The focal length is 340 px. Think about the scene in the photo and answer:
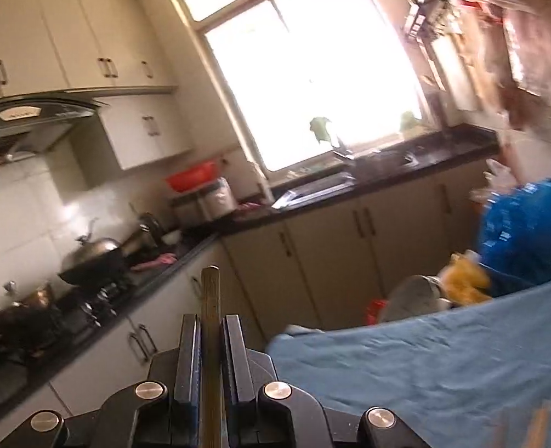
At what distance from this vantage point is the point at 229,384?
0.085m

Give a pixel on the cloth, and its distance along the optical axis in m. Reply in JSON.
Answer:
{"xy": [431, 379], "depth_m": 0.420}

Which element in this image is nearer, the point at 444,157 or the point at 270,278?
the point at 444,157

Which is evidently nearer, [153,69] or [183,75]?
[153,69]

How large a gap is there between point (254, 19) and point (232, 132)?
0.796m

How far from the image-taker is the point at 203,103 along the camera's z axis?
2.106m

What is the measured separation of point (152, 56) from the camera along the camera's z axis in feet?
6.219

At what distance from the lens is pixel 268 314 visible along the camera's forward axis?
6.023ft

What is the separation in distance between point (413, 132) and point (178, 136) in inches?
57.91

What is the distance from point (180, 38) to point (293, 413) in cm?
239.3

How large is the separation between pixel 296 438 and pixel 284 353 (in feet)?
1.928

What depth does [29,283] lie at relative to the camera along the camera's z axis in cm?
119.4

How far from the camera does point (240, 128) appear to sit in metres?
2.153

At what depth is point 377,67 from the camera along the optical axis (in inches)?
70.88

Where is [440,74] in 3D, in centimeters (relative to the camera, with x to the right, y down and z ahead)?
(90.4, -76.7, 149.8)

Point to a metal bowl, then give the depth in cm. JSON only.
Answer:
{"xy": [417, 294], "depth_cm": 88.3}

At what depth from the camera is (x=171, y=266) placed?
137.6 cm

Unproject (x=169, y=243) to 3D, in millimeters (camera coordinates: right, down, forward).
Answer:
(-582, 108, 1784)

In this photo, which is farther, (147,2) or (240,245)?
(147,2)
